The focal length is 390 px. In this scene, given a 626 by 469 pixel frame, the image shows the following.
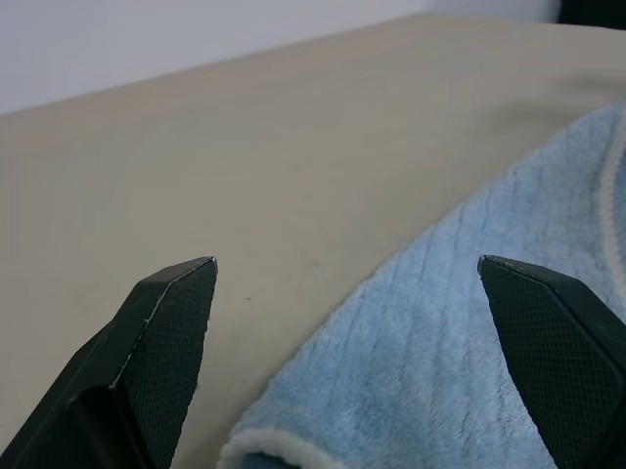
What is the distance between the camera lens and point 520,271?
8.5 centimetres

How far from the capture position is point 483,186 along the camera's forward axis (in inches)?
10.40

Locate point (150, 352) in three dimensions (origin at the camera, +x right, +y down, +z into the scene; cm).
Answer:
(-2.8, 2.0, 6.6)

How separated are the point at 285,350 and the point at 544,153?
0.716ft

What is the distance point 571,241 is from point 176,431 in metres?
0.211

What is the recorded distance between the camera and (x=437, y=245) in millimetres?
206

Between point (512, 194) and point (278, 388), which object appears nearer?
point (278, 388)

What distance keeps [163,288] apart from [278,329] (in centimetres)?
11.4

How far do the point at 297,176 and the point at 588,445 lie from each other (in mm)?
256

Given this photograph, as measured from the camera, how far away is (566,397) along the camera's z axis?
68mm

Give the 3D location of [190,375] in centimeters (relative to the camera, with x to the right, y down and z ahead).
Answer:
(-2.7, 3.1, 8.4)

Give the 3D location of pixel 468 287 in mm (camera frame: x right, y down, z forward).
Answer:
(73, 24, 182)

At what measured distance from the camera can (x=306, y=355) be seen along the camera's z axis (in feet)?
0.521

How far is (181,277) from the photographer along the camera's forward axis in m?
0.082

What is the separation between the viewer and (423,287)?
0.184 metres

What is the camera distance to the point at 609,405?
0.059 metres

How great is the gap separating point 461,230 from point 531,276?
140 millimetres

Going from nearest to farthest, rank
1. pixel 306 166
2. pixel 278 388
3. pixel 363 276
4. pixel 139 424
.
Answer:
pixel 139 424
pixel 278 388
pixel 363 276
pixel 306 166

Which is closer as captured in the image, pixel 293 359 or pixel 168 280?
pixel 168 280

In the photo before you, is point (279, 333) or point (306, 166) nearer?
point (279, 333)

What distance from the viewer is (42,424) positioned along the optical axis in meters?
0.054

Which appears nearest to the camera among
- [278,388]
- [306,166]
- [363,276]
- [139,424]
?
[139,424]
